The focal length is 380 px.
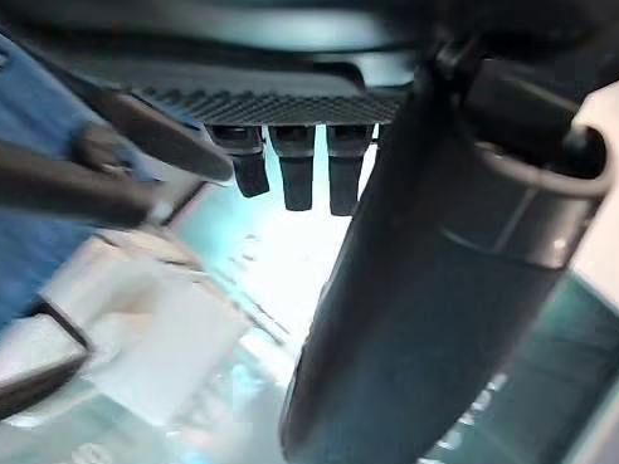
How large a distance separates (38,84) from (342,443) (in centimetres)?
31.2

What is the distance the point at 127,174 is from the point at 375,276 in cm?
19.4

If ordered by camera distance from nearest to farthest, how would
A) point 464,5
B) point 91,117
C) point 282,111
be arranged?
point 464,5 → point 282,111 → point 91,117

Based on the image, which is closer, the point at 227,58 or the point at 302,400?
the point at 227,58

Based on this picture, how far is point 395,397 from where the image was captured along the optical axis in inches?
2.63

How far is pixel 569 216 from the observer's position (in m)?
0.050

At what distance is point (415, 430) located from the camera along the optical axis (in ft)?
0.227

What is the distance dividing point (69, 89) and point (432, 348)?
30.2cm

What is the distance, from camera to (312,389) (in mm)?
73

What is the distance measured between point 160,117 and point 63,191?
0.860 feet

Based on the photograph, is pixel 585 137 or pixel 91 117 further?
pixel 91 117

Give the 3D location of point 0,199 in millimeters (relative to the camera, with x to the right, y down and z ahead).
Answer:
(-98, -10, 129)

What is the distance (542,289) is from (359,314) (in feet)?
0.092

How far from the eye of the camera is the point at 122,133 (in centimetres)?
36.1

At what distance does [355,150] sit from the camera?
12.9 centimetres

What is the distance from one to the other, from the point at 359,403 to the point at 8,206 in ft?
0.438

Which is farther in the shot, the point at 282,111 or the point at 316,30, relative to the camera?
the point at 282,111

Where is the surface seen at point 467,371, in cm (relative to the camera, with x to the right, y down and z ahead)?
(2.6, 2.3, 6.1)

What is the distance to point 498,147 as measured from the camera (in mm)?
52

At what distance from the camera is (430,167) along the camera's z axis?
53mm

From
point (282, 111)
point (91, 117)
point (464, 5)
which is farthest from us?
point (91, 117)

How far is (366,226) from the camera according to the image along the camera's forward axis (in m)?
0.060

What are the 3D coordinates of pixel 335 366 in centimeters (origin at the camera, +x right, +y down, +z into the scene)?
(0.5, 2.5, 6.8)
